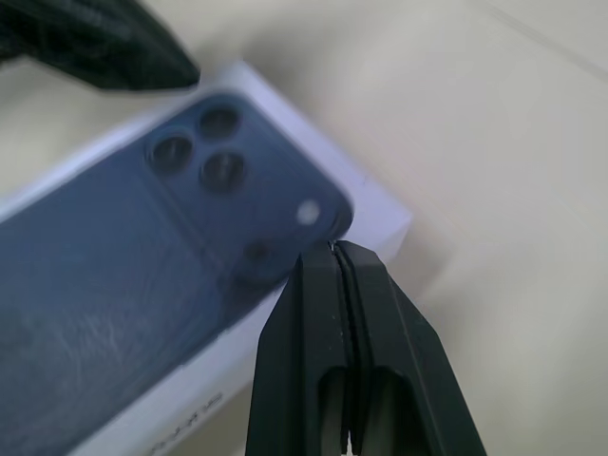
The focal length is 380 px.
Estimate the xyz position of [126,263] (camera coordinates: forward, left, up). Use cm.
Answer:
(10.6, 4.9, -1.0)

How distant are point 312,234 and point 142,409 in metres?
0.064

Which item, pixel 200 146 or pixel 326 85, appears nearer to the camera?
pixel 200 146

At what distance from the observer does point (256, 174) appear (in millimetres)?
117

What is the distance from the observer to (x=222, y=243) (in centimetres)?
10.9

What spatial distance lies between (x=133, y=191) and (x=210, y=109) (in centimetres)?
3.9

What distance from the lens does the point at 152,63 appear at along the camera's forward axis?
127 mm

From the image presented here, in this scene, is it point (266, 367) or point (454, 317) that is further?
point (454, 317)

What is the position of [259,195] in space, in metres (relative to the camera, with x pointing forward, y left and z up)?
(0.114, 0.012, 0.010)

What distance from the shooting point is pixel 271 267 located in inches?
4.15

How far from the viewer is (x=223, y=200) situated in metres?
0.117

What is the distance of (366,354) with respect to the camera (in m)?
0.060

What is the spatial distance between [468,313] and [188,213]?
9.9 cm

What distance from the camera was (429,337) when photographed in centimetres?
6.4

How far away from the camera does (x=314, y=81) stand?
185 millimetres

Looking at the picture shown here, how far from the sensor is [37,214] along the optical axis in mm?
116

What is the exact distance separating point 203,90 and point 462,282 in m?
0.117

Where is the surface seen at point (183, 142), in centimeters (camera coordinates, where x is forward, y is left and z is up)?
(12.7, 3.9, 2.9)

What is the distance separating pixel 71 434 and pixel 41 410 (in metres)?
0.010

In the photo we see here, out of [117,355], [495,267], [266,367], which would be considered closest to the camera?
[266,367]

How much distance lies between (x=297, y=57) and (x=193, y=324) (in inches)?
5.92

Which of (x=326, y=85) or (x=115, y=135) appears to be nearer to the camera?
(x=115, y=135)

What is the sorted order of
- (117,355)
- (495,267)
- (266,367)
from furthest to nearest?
(495,267)
(117,355)
(266,367)
